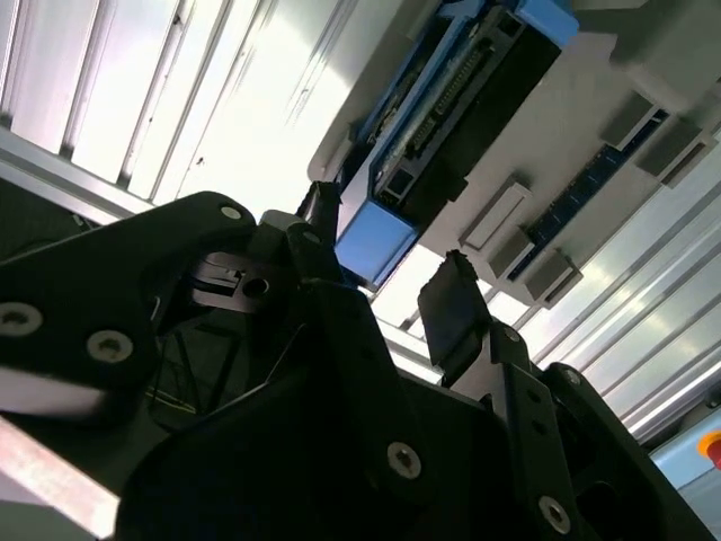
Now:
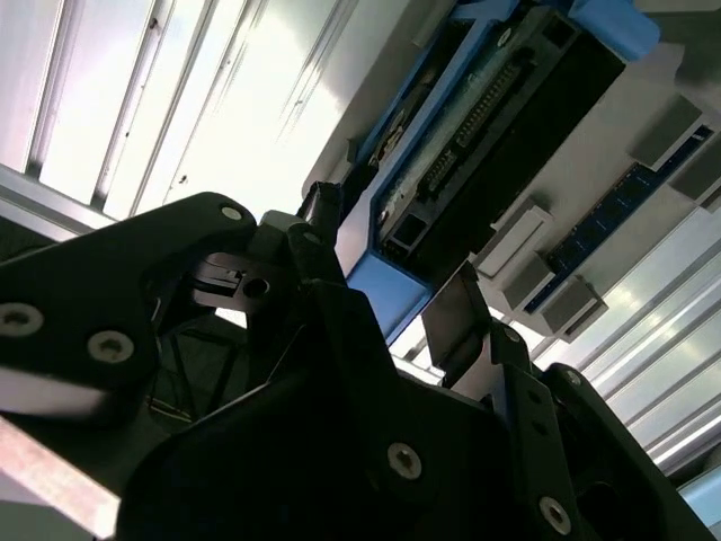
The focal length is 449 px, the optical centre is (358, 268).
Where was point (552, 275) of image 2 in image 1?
[532, 246]
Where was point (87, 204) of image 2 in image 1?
[113, 183]
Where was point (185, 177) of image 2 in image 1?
[202, 159]
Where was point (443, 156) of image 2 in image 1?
[425, 122]
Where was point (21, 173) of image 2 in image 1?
[55, 154]
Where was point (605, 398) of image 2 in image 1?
[585, 366]
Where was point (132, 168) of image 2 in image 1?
[155, 150]
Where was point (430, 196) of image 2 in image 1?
[416, 154]
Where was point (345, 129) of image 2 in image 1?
[346, 114]
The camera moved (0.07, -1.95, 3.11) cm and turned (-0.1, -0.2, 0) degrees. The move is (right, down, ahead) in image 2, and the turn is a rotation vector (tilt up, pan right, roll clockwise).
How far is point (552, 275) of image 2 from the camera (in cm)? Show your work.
Same point in image 1: (532, 246)
Lens distortion: small
Corrected for the turn = (532, 246) rotated by (0.1, 0.2, 0) degrees = (534, 245)
Parallax in y = 245 − 275 = -30 px
Pixels from centre = 245 − 268 = -23 px
Depth = (focal length × move down − pixels from centre × move ahead) / parallax = (449 × (-1.95) − (-23) × 3.11) / (-30) = (-875.55 − (-71.53)) / (-30) = -804.02 / (-30) = 26.8 cm
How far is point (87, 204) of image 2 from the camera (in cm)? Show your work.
Same point in image 1: (113, 183)
Lens distortion: small
Corrected for the turn = (113, 183) rotated by (0.1, 0.2, 0) degrees = (115, 182)
Parallax in x = 115 − 87 = 28 px
Pixels from centre = 115 − 358 = -243 px
Depth = (focal length × move right − pixels from centre × move ahead) / parallax = (449 × 0.07 − (-243) × 3.11) / 28 = (31.43 − (-755.73)) / 28 = 787.16 / 28 = 28.1 cm
